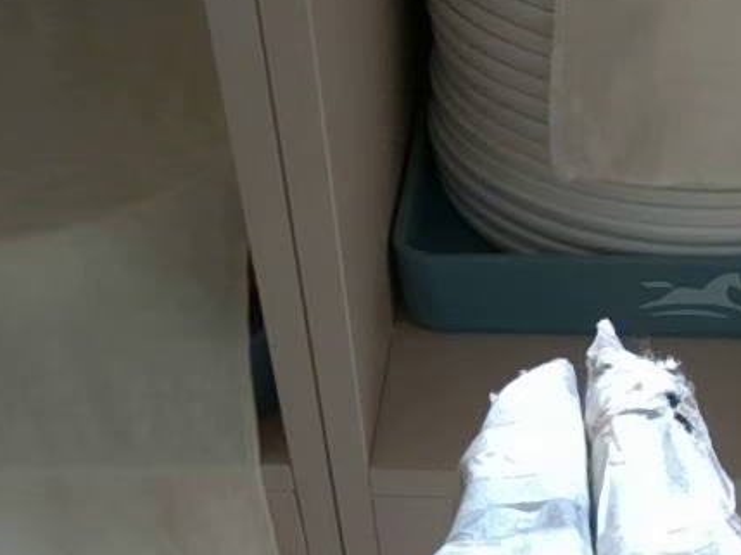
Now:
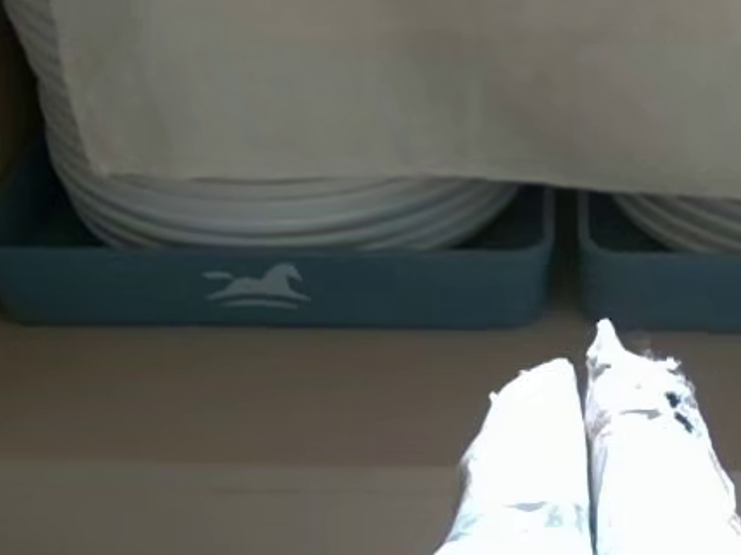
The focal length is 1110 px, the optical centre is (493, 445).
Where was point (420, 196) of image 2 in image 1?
out of view
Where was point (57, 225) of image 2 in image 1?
[453, 230]
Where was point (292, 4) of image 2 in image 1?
out of view
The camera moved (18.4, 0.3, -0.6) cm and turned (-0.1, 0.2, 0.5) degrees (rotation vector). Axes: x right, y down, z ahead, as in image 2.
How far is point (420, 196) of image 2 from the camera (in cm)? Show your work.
Match in image 1: out of view, so can't triangulate
Depth by eye ≈ 46.3 cm
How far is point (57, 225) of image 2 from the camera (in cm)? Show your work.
Match in image 1: (453, 230)
Lens distortion: small
With the camera's turn undone = (453, 230) rotated by (0.1, -0.2, -0.5) degrees = (447, 228)
Disparity in x = 447 − 57 = 390 px
Pixels from centre = 447 − 493 = -46 px
Depth = (focal length × move right − pixels from centre × move ahead) ÷ disparity = (1110 × 18.4 − (-46) × (-0.6)) ÷ 390 = (20424 − 27.6) ÷ 390 = 20396.4 ÷ 390 = 52.3 cm
